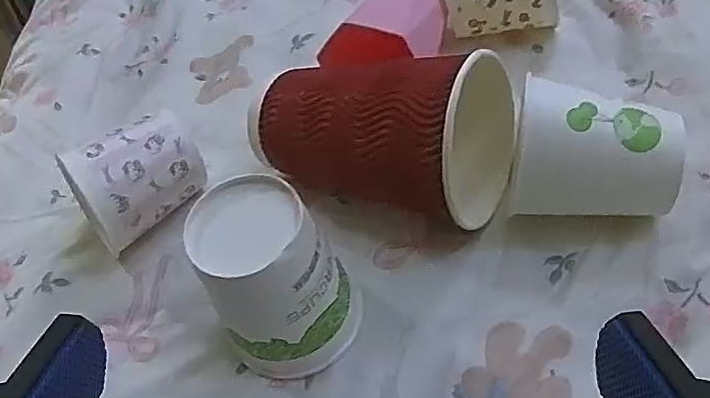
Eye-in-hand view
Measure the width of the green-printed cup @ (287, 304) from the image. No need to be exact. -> 55 millimetres
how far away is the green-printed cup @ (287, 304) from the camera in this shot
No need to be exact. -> 243 millimetres
